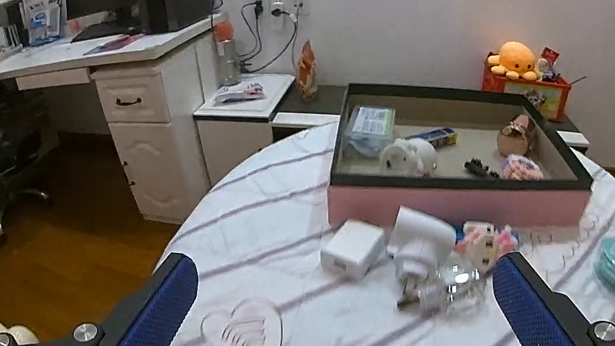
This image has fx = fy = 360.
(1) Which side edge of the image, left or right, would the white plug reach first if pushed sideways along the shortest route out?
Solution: Right.
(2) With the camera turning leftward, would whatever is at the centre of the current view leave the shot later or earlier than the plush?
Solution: Later.
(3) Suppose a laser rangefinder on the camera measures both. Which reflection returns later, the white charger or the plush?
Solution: The plush.
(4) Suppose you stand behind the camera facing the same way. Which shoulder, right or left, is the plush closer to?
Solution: Right.
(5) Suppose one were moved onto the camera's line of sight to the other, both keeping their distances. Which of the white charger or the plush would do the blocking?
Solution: The white charger.
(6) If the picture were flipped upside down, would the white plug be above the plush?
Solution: Yes.
